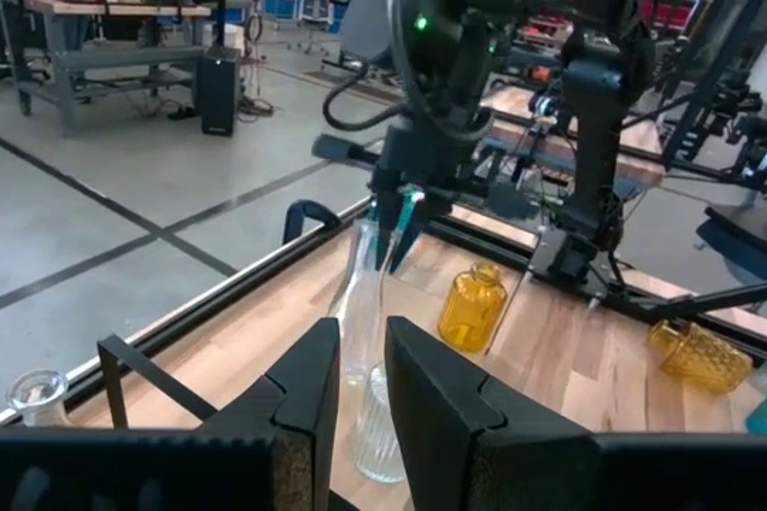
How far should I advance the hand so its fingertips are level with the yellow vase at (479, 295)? Approx. 37 centimetres.
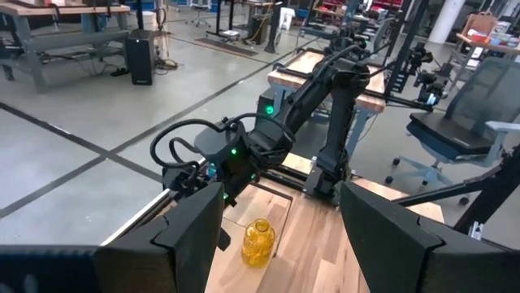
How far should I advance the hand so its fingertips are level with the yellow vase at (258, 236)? Approx. 32 centimetres.
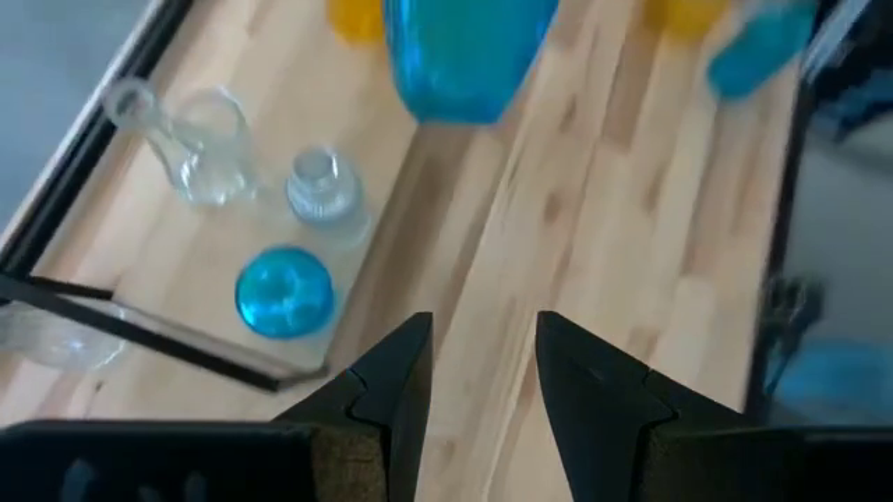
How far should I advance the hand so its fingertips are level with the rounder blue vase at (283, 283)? Approx. 20 centimetres.
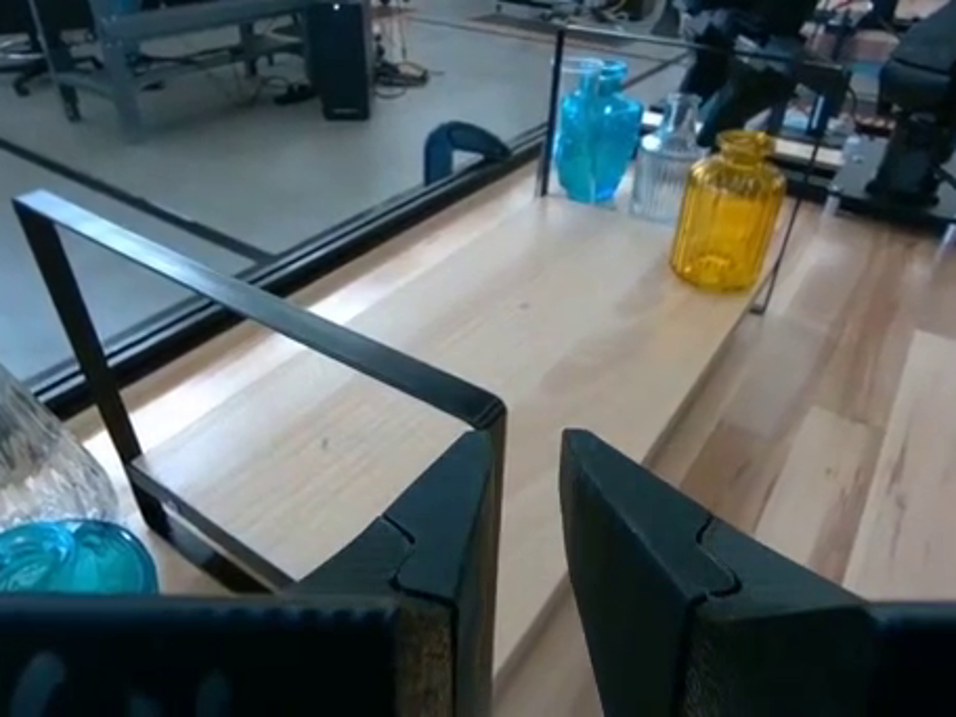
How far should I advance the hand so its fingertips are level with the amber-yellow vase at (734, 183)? Approx. 34 centimetres.
